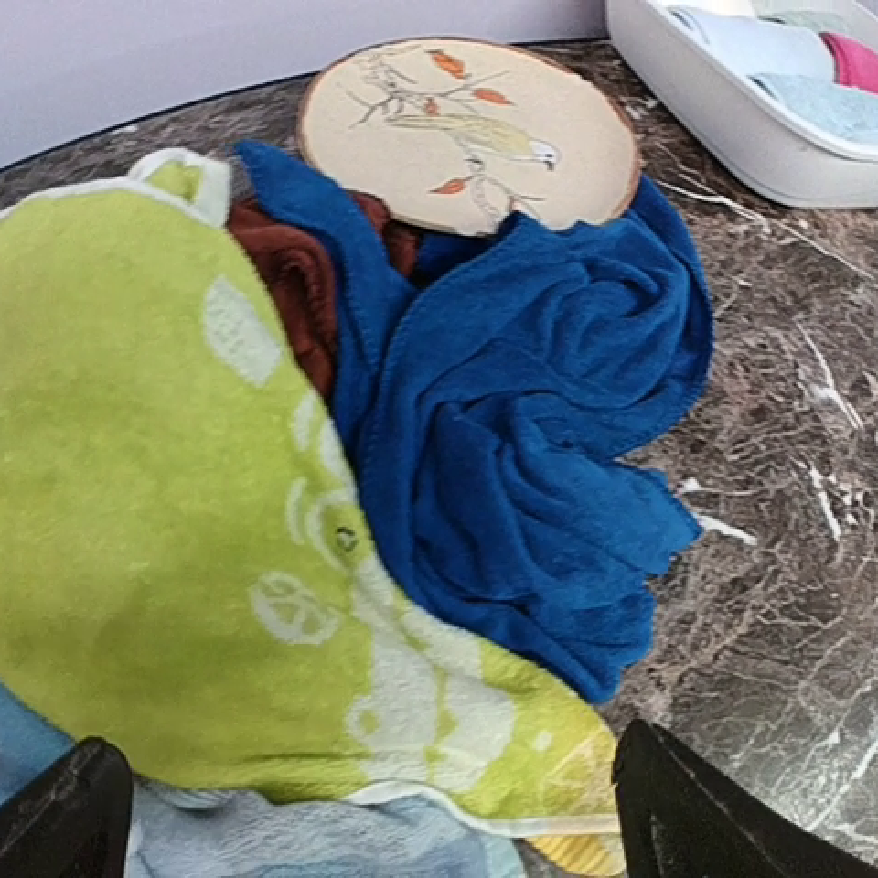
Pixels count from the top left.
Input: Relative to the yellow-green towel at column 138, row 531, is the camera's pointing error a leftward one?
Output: no
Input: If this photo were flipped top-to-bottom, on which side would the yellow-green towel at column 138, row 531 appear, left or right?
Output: left
